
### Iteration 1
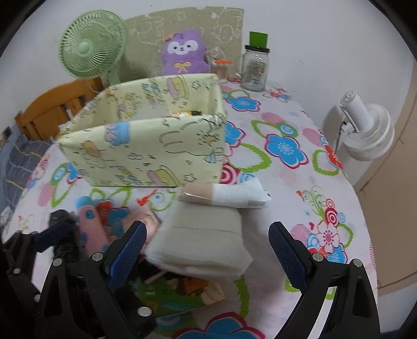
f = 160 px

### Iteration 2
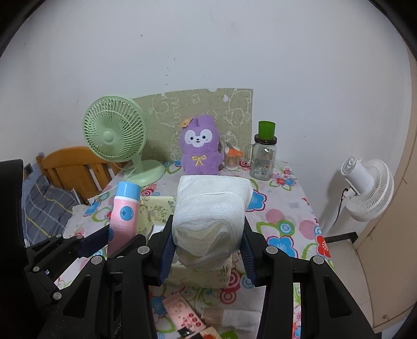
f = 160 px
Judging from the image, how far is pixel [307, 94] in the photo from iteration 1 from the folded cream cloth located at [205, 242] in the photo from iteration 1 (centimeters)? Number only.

69.6

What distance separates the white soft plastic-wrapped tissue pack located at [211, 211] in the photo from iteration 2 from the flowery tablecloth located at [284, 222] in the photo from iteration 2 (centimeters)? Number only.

34.0

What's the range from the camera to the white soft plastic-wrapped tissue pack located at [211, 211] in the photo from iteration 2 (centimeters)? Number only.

9.8

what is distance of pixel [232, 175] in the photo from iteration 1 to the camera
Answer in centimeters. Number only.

21.1

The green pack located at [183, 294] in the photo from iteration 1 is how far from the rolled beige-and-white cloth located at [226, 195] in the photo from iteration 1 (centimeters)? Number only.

10.2

